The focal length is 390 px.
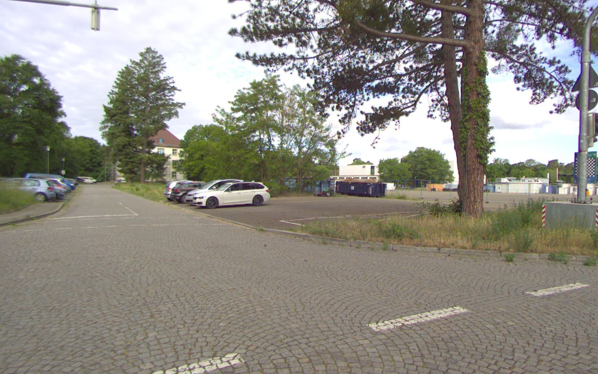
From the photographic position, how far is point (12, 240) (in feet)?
31.0

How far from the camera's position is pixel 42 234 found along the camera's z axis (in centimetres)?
1037

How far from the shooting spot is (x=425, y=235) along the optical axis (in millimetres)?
9697

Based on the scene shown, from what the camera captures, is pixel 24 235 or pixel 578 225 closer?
pixel 578 225

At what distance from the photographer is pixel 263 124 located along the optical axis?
31.7 meters

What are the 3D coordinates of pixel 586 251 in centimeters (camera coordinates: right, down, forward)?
(638, 138, 836)

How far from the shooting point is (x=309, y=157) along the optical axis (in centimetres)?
3737

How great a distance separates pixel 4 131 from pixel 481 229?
94.4 metres

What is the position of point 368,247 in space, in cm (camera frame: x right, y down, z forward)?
(169, 141, 930)

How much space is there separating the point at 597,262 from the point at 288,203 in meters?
16.4

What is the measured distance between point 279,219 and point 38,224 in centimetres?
789

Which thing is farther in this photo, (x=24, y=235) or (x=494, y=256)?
(x=24, y=235)

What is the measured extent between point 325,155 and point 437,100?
15338mm

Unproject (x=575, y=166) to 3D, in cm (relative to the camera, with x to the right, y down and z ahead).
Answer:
(777, -57, 1056)

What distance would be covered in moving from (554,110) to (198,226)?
1618cm

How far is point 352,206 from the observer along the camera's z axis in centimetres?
2021

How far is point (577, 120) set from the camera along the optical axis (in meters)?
10.5

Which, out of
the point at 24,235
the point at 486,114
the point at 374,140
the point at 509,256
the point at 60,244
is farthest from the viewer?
the point at 374,140

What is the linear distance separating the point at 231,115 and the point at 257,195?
13.2 m

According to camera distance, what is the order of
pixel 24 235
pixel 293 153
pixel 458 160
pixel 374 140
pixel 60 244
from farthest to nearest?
pixel 293 153 → pixel 374 140 → pixel 458 160 → pixel 24 235 → pixel 60 244

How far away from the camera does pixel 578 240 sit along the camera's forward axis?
8865 millimetres

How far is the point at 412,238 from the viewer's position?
9.61m
